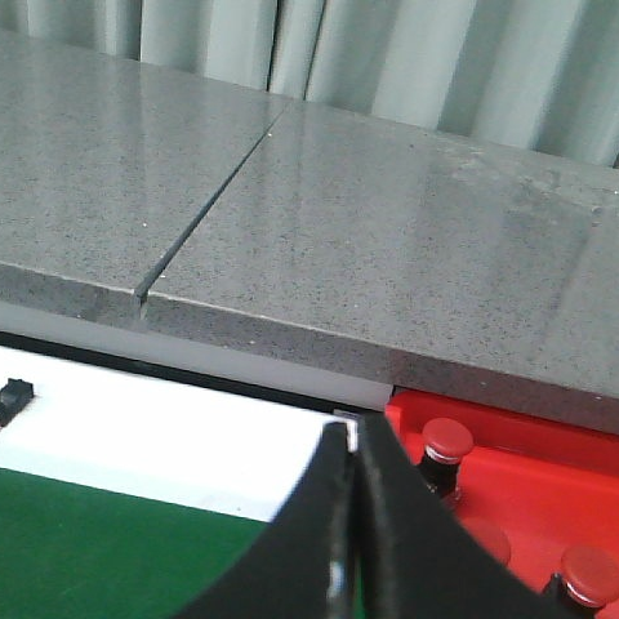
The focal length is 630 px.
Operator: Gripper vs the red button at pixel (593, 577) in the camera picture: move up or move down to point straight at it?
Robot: down
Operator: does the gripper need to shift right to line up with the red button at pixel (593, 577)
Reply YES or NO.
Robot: YES.
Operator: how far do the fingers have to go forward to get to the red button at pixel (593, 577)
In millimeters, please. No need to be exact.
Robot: 208
